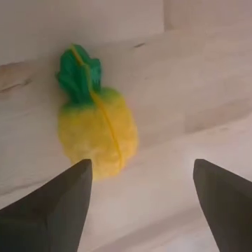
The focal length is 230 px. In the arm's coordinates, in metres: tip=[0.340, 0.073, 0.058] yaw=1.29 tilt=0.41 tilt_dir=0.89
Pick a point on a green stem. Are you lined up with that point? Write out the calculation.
Green stem: pixel (79, 77)
Where the gripper would land: (124, 136)
Gap right in the image ≈ -0.019 m
Gap up in the image ≈ 0.031 m
Image right, in the arm's axes = (cos(yaw), sin(yaw)) = (cos(1.29), sin(1.29)) = (0.277, 0.961)
Image up, in the arm's axes = (-sin(yaw), cos(yaw)) = (-0.961, 0.277)
Move = gap right × image right + gap up × image up = -0.019 × (0.277, 0.961) + 0.031 × (-0.961, 0.277) = (-0.035, -0.010) m
Goal = tip + move = (0.340, 0.073) + (-0.035, -0.010) = (0.305, 0.063) m
Length of the move = √((-0.035)² + (-0.010)²) = 0.036 m
Lined up (within 0.02 m)? 0.036 ≥ 0.02, so no
